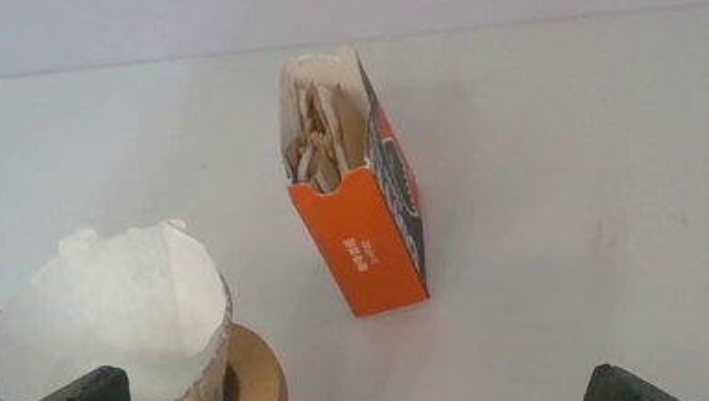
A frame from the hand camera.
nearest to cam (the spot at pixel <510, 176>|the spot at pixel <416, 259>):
the spot at pixel <416, 259>
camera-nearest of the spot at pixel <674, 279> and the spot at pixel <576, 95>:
the spot at pixel <674, 279>
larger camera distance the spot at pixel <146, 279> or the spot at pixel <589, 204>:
the spot at pixel <589, 204>
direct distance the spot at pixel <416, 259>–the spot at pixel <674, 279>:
16.7 cm
